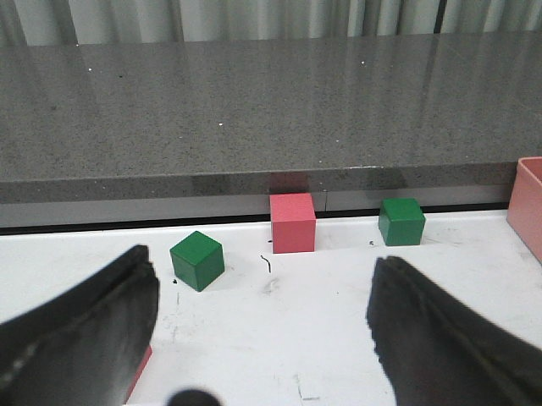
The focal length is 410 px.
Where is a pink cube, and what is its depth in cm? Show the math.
Pixel: (292, 209)
Edge pixels: (292, 193), (294, 252)
Apparent size = sqrt((294 - 292)**2 + (252 - 193)**2) = 59 px
Physical size ~ 8.2 cm
Depth = focal length * physical size / apparent size = 410 * 8.2 / 59 = 57.0 cm
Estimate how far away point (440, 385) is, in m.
0.082
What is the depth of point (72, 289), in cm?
8.3
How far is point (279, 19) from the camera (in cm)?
109.9
